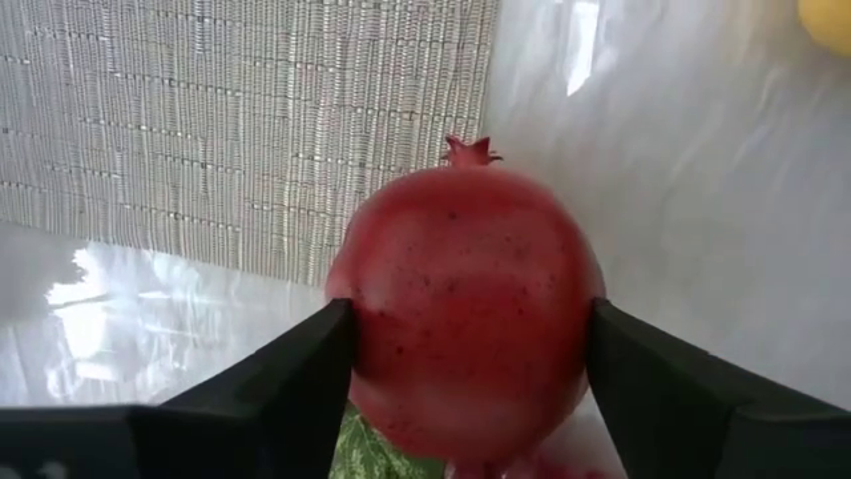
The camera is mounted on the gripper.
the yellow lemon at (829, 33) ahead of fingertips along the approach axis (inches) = 0.9
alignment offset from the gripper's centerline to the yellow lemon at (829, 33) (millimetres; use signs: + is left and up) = -91, 68
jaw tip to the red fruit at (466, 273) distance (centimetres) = 2.1
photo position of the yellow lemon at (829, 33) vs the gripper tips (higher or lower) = higher
